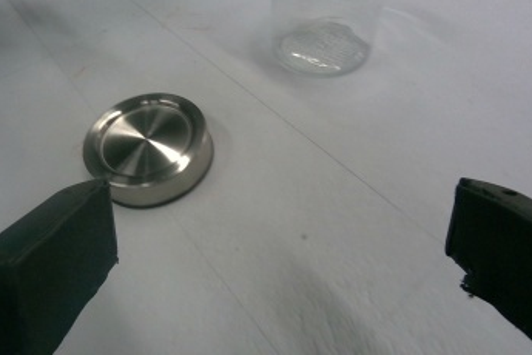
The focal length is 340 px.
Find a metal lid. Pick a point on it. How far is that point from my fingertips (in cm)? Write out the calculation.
Where the fingertips would meet: at (275, 189), depth ~ 11.2 cm
Metal lid: at (148, 145), depth ~ 18.9 cm
Forward = object depth - fingertip depth = 18.9 - 11.2 = 7.7 cm
Right of the fingertips ~ -6.5 cm
Down from the fingertips ~ -2.0 cm
Distance = sqrt(forward**2 + right**2 + down**2) = sqrt(7.7**2 + (-6.5)**2 + (-2.0)**2) = 10.3 cm
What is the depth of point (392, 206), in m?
0.177
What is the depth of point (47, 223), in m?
0.067
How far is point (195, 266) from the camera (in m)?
0.165
